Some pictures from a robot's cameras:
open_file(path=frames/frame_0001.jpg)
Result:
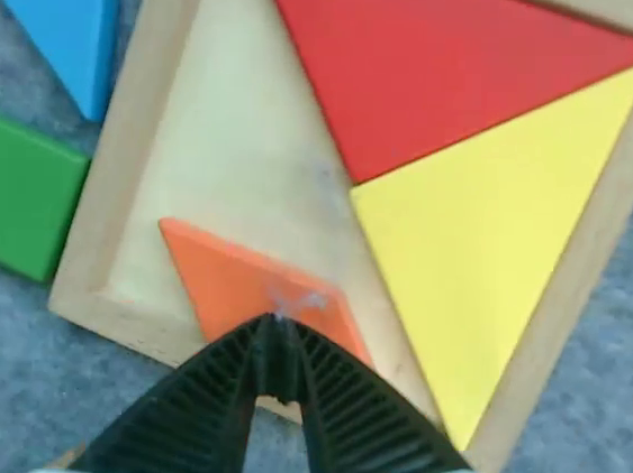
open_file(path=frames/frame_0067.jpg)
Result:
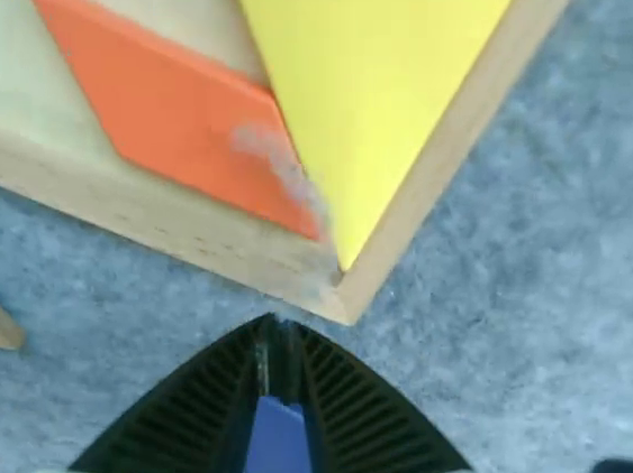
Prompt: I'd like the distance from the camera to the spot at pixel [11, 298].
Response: ~135 mm

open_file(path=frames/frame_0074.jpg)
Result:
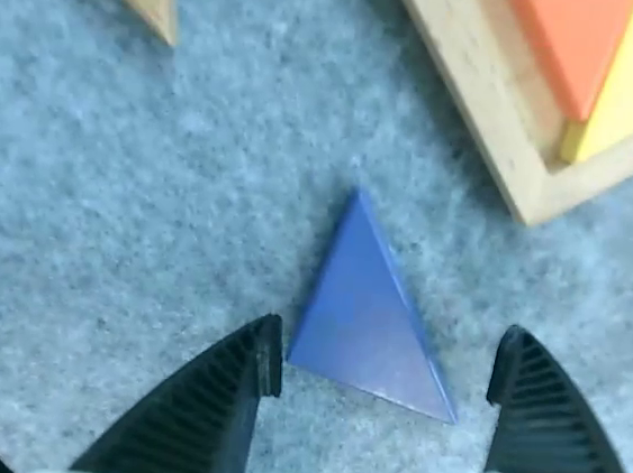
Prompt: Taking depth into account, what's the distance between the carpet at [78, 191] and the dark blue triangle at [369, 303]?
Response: ~74 mm

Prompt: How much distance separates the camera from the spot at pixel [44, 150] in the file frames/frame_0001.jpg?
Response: ~121 mm

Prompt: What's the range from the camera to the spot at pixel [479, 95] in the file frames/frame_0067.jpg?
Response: ~99 mm

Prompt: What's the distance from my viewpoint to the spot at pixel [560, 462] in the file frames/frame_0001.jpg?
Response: ~124 mm

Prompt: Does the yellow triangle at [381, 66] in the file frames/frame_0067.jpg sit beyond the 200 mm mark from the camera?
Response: no

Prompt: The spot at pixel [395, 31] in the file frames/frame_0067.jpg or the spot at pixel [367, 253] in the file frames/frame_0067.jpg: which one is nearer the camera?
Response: the spot at pixel [395, 31] in the file frames/frame_0067.jpg

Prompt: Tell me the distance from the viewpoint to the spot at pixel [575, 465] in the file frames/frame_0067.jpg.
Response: ~162 mm

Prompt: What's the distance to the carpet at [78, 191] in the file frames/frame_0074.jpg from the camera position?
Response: ~120 mm

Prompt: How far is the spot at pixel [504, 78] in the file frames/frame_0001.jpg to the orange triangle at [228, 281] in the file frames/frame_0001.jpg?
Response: ~76 mm

